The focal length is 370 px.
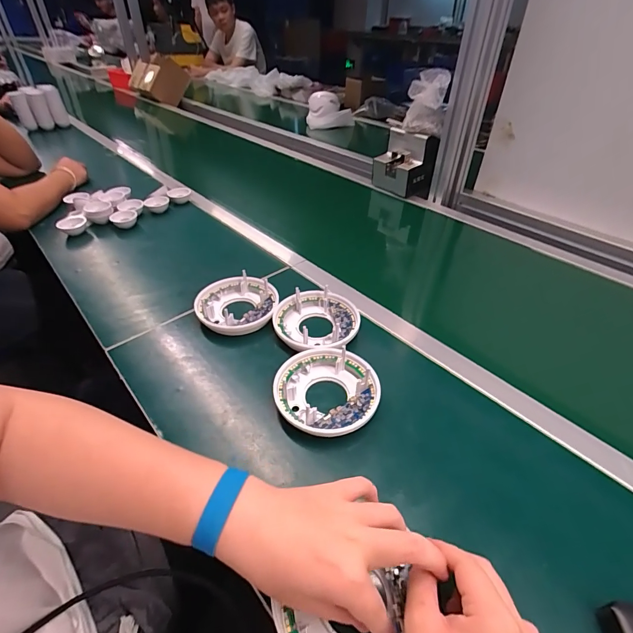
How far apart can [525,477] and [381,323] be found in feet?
0.91

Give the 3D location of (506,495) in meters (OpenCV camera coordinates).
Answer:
(0.201, 0.189, 0.390)

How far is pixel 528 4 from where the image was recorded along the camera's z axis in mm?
727

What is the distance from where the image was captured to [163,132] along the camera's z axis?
1.72m

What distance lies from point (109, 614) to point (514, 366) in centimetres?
107.4

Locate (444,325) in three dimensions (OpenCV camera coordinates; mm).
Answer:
(406, 30, 1168)

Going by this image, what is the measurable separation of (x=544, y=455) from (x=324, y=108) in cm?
128.9

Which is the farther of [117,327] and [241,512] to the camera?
[117,327]

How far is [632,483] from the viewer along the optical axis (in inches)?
15.53

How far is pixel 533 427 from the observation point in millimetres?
453

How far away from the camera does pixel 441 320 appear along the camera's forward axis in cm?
116.2

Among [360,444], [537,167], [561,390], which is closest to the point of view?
[360,444]

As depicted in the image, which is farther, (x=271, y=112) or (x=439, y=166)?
(x=271, y=112)

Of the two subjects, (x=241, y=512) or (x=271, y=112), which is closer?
(x=241, y=512)

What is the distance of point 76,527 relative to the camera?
17.47 inches

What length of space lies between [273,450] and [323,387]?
106 millimetres

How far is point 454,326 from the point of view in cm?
115.4

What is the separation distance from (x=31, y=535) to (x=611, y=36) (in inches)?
47.05

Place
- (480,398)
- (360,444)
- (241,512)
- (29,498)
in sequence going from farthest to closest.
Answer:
(480,398), (360,444), (29,498), (241,512)

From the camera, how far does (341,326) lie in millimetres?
562

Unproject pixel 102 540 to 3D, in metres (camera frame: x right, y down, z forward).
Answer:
(-0.262, 0.274, 0.451)

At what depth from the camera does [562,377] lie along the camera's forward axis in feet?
3.31

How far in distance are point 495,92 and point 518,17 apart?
0.13 m
